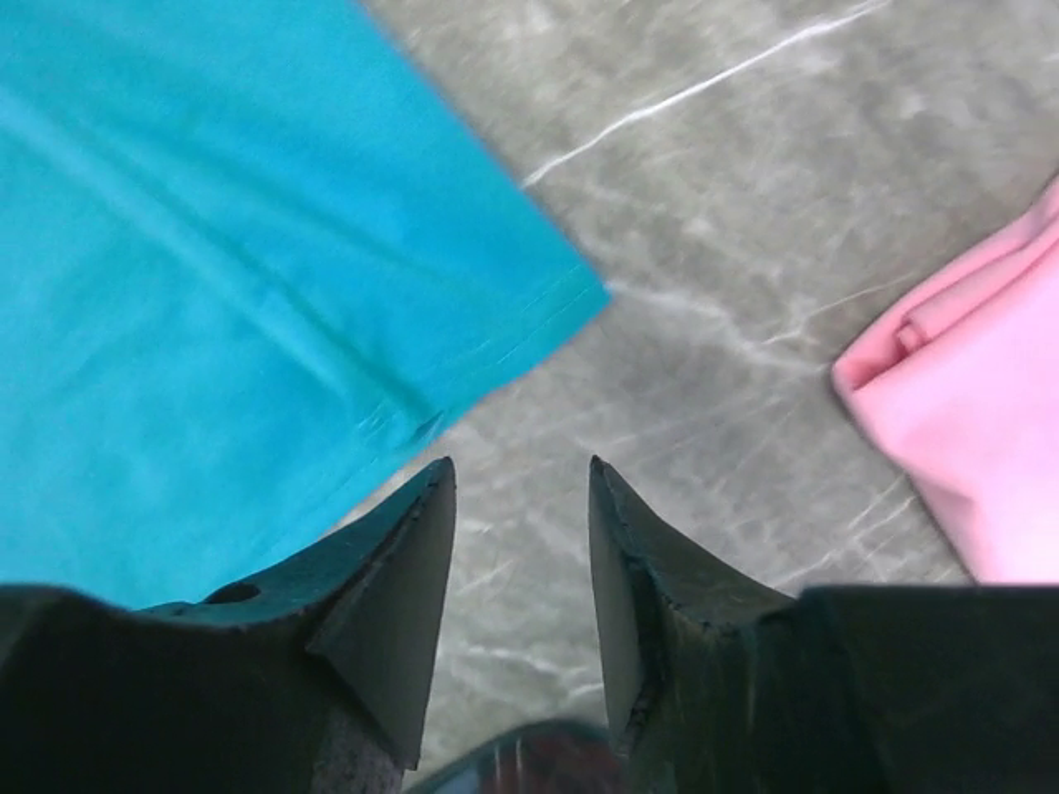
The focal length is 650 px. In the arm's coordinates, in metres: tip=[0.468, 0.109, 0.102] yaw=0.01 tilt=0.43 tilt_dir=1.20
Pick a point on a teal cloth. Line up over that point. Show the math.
Teal cloth: pixel (273, 268)
Going straight down, the gripper lands at: (487, 334)
Error right in the picture ≈ -0.066 m
Error up in the picture ≈ 0.027 m
Picture right, in the arm's axes = (cos(yaw), sin(yaw)) = (cos(0.01), sin(0.01)) = (1.000, 0.010)
Picture up, in the arm's axes = (-sin(yaw), cos(yaw)) = (-0.010, 1.000)
Move = error right × picture right + error up × picture up = -0.066 × (1.000, 0.010) + 0.027 × (-0.010, 1.000) = (-0.066, 0.026) m
Target = tip + move = (0.468, 0.109) + (-0.066, 0.026) = (0.402, 0.135) m
Length of the move = √((-0.066)² + 0.026²) = 0.071 m
Already lined up (within 0.02 m)? 0.071 ≥ 0.02, so no
